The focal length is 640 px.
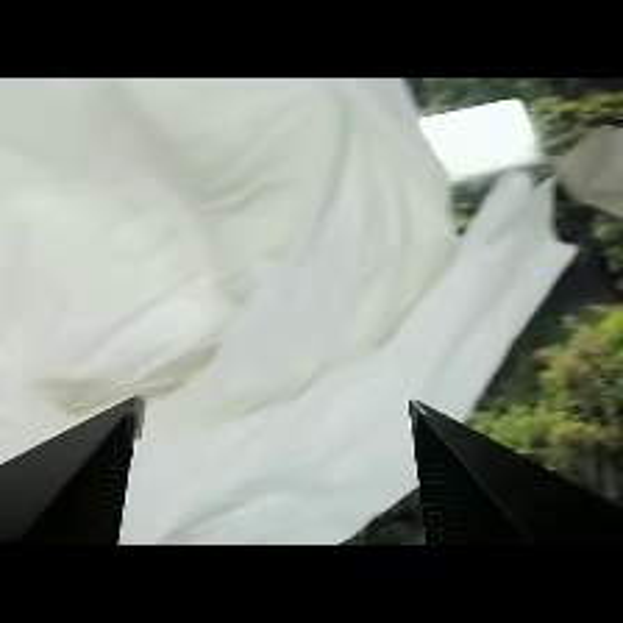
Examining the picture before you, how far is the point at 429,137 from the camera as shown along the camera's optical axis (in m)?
0.413

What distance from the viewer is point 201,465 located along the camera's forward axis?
40.3cm

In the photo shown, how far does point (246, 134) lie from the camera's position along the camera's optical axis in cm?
42.6

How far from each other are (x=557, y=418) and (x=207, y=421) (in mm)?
213

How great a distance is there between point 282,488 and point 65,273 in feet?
0.667

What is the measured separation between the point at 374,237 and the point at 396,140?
0.222ft

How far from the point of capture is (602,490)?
0.372 m

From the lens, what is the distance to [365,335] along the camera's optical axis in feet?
1.318

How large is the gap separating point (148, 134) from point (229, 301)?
127 mm

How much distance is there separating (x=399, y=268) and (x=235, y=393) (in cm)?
13.1

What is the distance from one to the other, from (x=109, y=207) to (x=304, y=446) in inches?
8.18

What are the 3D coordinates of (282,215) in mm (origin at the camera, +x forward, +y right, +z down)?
(419, 8, -86)

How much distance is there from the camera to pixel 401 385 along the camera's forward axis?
0.395m

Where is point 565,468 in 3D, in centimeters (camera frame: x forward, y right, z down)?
(37.6, 17.4, 7.2)

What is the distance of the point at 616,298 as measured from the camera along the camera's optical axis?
14.99 inches

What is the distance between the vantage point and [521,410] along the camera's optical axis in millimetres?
382

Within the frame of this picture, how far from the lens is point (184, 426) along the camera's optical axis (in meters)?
0.410

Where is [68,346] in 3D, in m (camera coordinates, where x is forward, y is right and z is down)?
(0.420, -0.133, 0.000)
